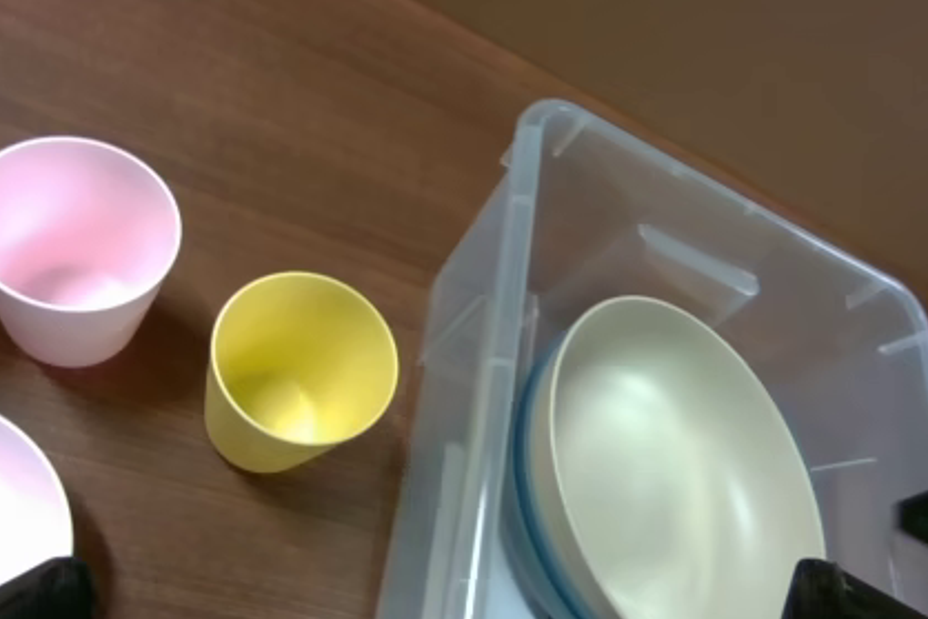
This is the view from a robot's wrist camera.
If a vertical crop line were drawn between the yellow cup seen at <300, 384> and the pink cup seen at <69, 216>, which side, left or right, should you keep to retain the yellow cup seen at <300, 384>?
right
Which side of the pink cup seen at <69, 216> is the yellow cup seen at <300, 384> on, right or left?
right
